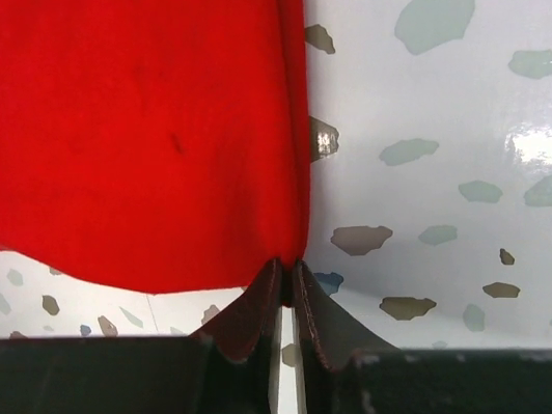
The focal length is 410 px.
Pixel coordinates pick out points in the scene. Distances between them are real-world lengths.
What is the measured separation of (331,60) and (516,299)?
0.094 m

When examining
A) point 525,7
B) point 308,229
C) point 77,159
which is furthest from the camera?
point 77,159

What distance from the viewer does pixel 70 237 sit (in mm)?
182

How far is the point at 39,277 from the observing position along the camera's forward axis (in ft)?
0.725

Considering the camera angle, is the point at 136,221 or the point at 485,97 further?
the point at 136,221

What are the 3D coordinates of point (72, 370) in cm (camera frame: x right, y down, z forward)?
(-1.6, 1.3, 3.2)

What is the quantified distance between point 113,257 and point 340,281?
98mm

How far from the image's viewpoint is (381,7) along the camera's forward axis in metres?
0.106

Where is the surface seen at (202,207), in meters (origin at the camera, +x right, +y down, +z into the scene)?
(-0.027, 0.000, 0.151)

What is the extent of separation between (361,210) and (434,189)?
0.078ft

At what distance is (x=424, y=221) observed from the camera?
0.414ft

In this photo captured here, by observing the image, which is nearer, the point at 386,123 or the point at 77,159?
the point at 386,123

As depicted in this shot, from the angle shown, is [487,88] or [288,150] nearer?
[487,88]

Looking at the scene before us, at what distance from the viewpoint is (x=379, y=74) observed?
4.45 inches

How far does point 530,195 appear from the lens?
0.111 metres

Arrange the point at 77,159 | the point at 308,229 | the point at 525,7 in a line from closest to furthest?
the point at 525,7 < the point at 308,229 < the point at 77,159

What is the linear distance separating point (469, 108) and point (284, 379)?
137 mm

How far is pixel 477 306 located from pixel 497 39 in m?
0.082

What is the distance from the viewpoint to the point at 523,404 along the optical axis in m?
0.029

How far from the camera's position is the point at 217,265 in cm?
16.0

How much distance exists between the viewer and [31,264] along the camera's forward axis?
21.8cm

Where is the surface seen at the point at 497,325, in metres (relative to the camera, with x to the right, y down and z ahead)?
(0.074, 0.040, 0.132)
